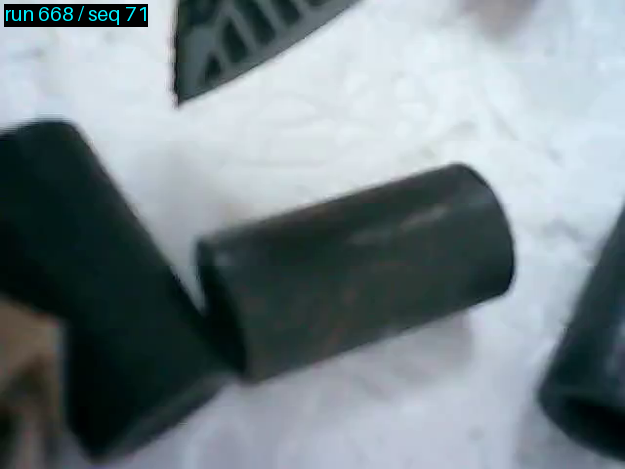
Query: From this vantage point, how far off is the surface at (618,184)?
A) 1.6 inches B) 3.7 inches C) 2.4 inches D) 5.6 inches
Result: D
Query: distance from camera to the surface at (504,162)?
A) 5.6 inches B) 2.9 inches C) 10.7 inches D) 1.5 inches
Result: A
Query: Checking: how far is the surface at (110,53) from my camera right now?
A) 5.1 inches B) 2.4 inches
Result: A
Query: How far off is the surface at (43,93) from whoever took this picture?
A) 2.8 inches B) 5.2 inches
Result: B
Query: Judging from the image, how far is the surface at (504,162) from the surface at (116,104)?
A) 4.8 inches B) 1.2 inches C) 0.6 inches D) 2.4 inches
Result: A
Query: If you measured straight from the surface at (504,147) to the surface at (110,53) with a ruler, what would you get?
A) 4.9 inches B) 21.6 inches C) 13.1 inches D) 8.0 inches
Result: A
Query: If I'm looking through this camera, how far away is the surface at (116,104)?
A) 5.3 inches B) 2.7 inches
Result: A
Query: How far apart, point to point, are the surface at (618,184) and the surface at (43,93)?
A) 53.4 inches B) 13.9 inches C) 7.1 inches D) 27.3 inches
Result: C
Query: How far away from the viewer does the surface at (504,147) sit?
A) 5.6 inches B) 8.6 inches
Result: A
